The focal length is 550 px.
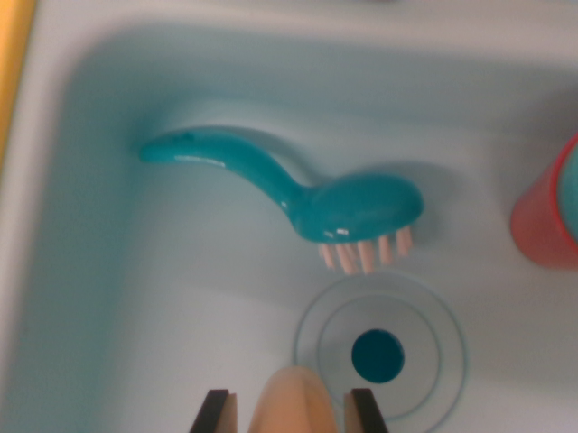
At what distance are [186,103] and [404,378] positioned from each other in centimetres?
12.2

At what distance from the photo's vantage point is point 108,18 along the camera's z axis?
14.8cm

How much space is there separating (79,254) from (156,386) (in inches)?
2.28

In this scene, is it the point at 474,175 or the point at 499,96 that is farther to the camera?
the point at 474,175

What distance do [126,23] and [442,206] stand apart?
0.12 meters

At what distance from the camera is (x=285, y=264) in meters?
0.20

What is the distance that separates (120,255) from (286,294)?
6.0cm

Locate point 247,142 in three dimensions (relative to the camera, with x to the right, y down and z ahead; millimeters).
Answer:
(-15, -28, 192)

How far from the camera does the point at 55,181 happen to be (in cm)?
15.3

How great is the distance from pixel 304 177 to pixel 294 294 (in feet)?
0.14

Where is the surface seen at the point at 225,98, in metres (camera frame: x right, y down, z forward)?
(-0.024, -0.044, 0.195)

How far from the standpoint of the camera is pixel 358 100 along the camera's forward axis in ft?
0.58

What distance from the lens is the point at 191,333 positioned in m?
0.20

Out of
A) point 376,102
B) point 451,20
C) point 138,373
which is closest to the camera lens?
point 451,20

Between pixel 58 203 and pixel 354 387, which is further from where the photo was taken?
pixel 354 387

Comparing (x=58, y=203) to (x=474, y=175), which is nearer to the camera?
(x=58, y=203)

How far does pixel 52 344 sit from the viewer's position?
0.536ft

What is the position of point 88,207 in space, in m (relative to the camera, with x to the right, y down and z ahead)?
(-0.062, -0.005, 0.170)

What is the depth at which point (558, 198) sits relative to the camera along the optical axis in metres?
0.14

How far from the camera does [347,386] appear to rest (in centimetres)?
19.1

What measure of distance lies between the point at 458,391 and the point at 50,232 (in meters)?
0.14

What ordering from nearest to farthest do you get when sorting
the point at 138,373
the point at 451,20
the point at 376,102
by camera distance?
the point at 451,20
the point at 376,102
the point at 138,373

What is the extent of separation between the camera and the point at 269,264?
7.79 inches
